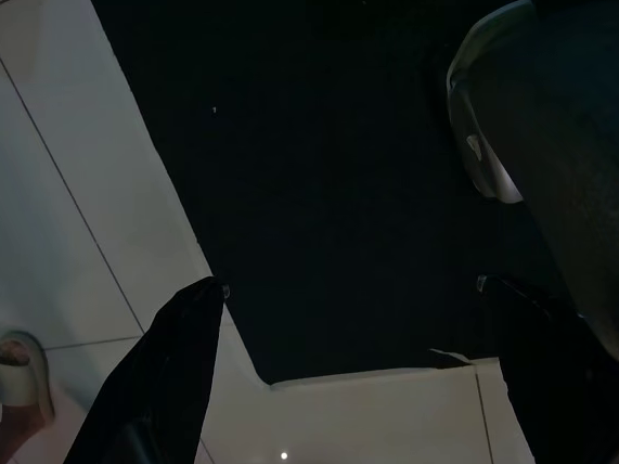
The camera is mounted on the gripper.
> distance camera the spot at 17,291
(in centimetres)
85.5 centimeters
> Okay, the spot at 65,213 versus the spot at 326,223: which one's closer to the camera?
the spot at 326,223
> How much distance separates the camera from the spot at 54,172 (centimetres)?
73.2 centimeters
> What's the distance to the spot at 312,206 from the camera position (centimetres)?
63.6 centimeters
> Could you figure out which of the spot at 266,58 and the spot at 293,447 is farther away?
the spot at 293,447
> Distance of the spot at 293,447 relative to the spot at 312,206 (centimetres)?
50.9 centimeters
